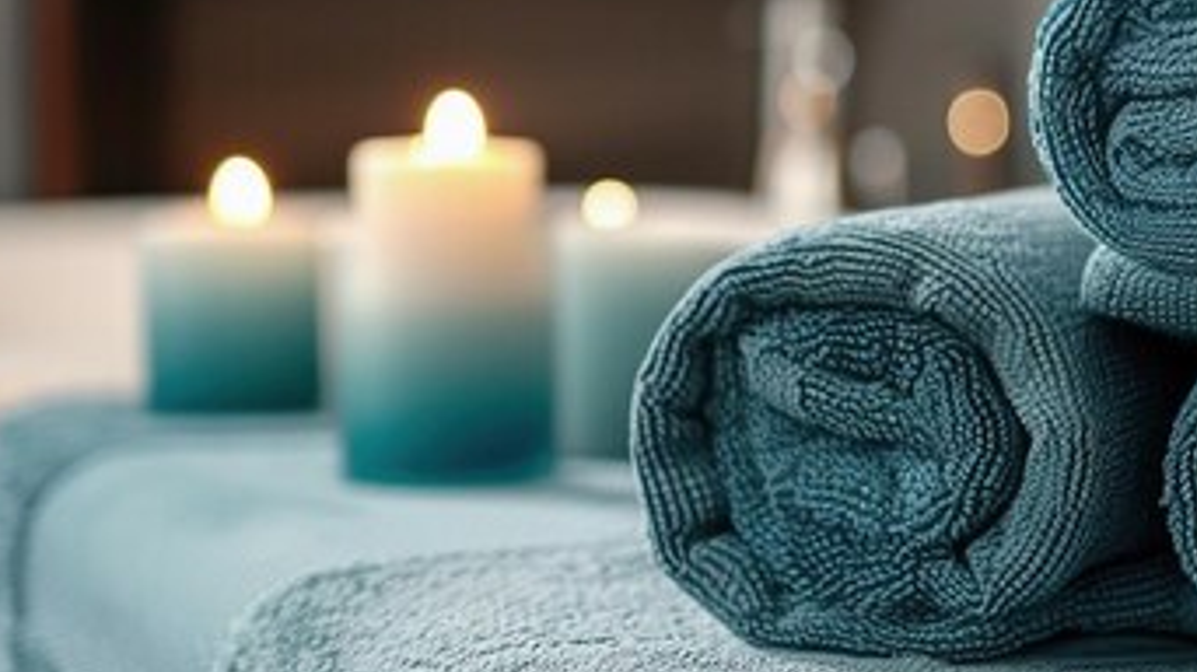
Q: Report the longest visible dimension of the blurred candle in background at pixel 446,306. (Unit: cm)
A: Approximately 14 centimetres
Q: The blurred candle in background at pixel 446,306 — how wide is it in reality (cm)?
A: Approximately 7 centimetres
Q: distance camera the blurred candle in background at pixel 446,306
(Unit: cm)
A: Approximately 177 centimetres
